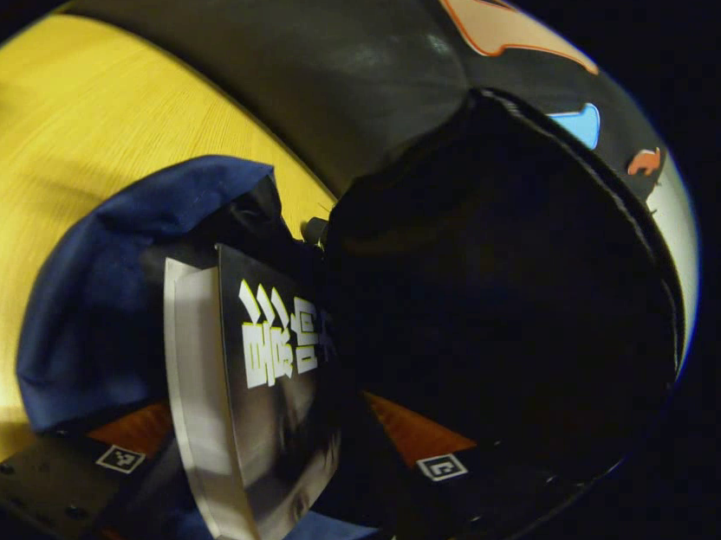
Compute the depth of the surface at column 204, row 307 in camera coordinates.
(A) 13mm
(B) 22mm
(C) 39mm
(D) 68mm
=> D
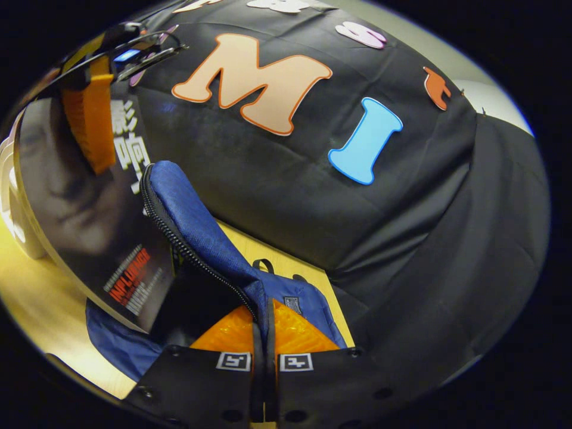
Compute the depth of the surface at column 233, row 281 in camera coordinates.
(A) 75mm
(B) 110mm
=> B
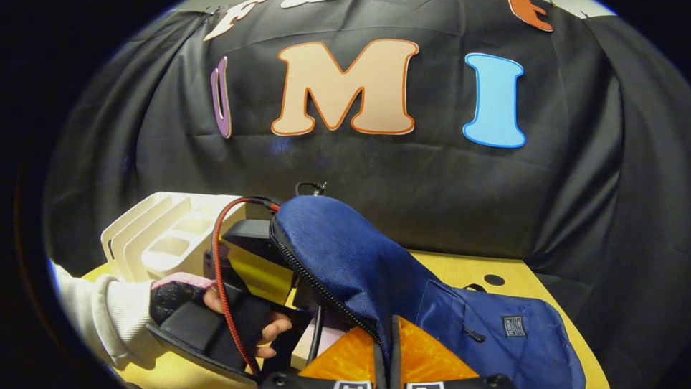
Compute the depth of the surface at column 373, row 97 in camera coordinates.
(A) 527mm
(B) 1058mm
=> A
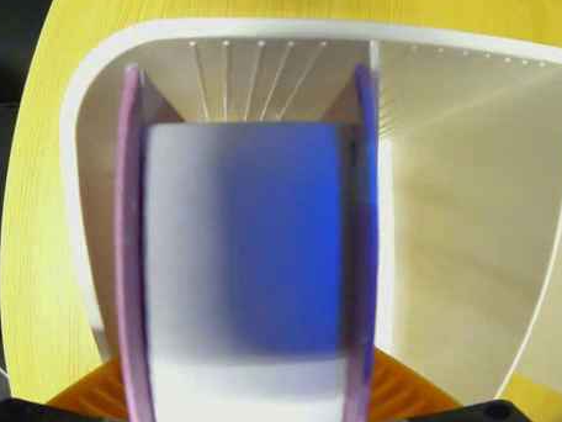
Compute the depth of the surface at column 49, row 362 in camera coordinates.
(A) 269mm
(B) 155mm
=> A
